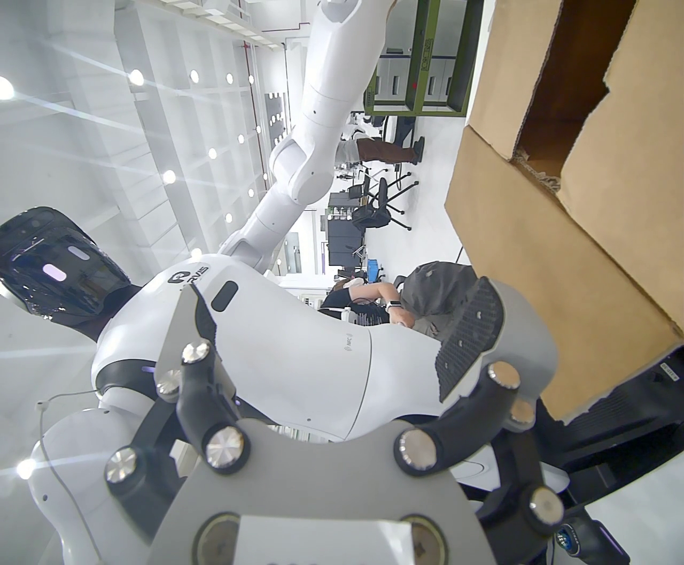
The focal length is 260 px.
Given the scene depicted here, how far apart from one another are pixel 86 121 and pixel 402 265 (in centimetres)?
458.5

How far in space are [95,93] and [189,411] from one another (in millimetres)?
4988

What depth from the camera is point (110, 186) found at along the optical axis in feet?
11.153

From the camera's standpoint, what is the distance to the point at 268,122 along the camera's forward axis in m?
6.070

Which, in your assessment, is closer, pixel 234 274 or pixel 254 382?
pixel 254 382

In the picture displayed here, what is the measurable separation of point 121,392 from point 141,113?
199.17 inches

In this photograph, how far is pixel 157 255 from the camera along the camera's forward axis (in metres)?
4.203

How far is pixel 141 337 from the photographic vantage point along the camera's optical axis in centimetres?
34.0

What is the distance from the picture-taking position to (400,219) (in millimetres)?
3537

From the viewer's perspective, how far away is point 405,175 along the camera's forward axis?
3.124 metres

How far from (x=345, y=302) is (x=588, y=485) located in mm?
1047

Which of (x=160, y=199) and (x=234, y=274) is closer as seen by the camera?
(x=234, y=274)

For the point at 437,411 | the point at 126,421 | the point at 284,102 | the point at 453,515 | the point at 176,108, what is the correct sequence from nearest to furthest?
1. the point at 453,515
2. the point at 126,421
3. the point at 437,411
4. the point at 176,108
5. the point at 284,102

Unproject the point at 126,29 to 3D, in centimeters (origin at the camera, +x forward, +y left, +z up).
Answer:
(319.0, 301.5, 351.6)

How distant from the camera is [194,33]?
422.6 centimetres

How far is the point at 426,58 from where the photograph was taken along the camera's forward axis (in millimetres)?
1234

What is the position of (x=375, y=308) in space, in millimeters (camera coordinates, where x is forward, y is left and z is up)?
(1333, -198, -182)

